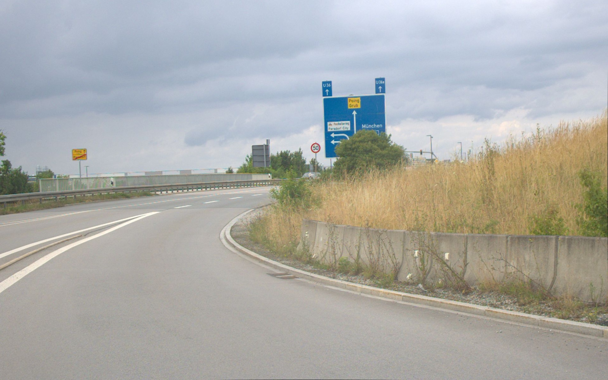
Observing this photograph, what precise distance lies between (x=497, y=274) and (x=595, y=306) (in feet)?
6.79

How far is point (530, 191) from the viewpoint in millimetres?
19454

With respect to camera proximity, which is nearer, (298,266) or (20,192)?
(298,266)

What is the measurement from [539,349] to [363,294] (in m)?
6.07

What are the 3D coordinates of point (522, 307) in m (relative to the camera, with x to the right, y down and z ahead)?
(2.51, 1.37, 12.31)

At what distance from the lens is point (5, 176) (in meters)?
61.8

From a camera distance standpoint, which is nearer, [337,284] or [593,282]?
[593,282]

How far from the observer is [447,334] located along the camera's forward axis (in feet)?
34.9

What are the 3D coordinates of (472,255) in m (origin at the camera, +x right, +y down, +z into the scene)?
(2.29, 0.93, 14.57)

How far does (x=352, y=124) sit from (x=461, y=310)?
162 feet

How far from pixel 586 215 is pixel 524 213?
3863 mm

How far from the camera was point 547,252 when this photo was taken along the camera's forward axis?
42.5ft

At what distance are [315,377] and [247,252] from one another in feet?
54.0

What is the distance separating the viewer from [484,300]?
1339cm

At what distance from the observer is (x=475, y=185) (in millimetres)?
22365

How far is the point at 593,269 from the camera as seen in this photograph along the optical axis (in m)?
12.2

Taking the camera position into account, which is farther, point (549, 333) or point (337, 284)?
point (337, 284)

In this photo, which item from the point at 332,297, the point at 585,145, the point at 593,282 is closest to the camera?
the point at 593,282

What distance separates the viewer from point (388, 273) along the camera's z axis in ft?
54.8

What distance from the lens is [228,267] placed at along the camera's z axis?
831 inches

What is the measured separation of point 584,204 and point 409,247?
297cm

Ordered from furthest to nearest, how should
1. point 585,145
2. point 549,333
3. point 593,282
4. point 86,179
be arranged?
point 86,179
point 585,145
point 593,282
point 549,333

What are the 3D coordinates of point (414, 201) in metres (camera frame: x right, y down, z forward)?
(2.22, 0.31, 21.42)
